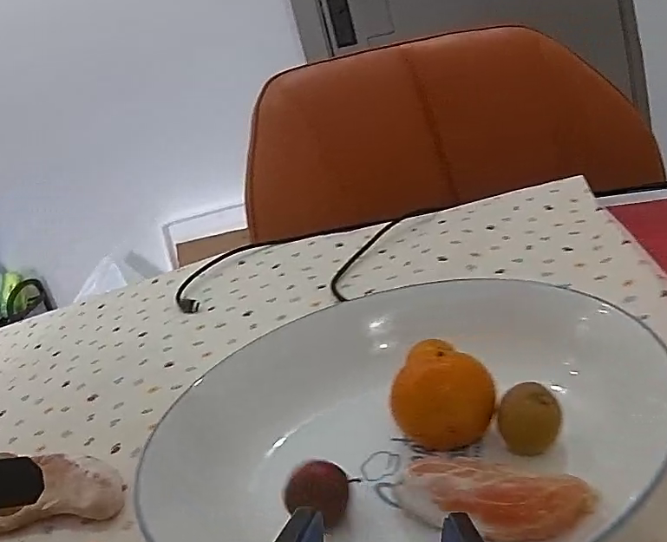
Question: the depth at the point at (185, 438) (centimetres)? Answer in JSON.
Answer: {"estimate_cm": 26.2}

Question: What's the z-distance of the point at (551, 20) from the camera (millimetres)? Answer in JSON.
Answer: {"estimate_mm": 1568}

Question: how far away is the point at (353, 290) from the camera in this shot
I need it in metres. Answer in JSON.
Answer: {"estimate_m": 0.449}

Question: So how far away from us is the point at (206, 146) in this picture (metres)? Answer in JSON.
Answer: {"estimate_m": 1.794}

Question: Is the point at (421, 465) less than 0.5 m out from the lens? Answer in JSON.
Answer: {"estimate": true}

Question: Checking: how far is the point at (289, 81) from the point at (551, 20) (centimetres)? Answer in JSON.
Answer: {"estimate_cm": 116.3}

